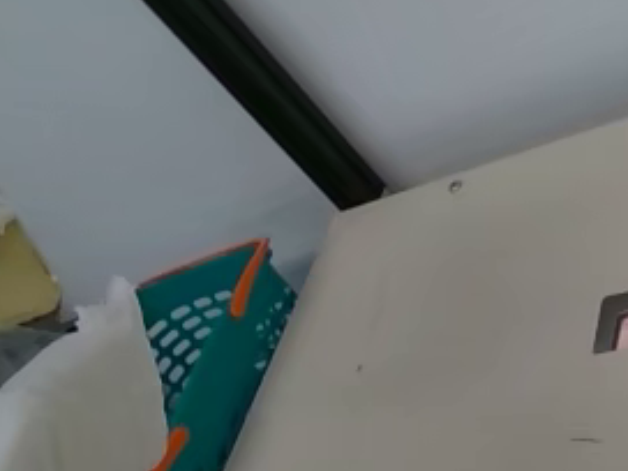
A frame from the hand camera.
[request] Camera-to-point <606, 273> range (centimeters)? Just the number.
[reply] 65.0
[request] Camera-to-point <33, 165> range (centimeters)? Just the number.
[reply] 121.0
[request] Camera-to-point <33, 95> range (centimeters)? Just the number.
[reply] 110.8
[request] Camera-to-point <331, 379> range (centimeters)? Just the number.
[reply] 79.4
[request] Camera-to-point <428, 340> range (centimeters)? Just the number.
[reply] 74.0
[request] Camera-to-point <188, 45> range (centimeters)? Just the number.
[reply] 89.6
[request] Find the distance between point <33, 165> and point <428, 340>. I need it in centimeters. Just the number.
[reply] 66.0
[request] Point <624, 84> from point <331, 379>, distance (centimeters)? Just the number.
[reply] 36.8
